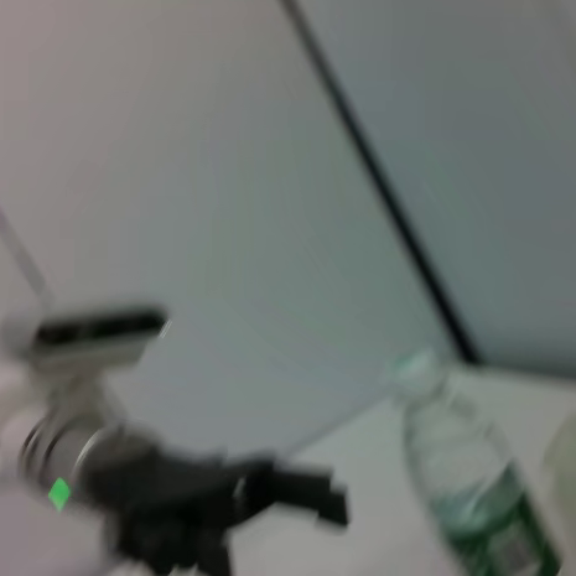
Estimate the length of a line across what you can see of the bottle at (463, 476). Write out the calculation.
True size ~ 5.8 cm
Opposite edges: (420, 498), (510, 453)
Size in pixels = sqrt((510 - 420)**2 + (498 - 453)**2) = 101 px
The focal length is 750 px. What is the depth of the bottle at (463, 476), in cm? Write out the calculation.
Distance from the camera = focal length * true size / size in pixels = 750 * 5.8 / 101 = 43.1 cm
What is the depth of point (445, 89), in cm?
69.6
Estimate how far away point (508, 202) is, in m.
0.709
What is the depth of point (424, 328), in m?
0.961
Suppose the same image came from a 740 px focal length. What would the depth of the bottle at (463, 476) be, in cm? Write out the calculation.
Distance from the camera = focal length * true size / size in pixels = 740 * 5.8 / 101 = 42.5 cm
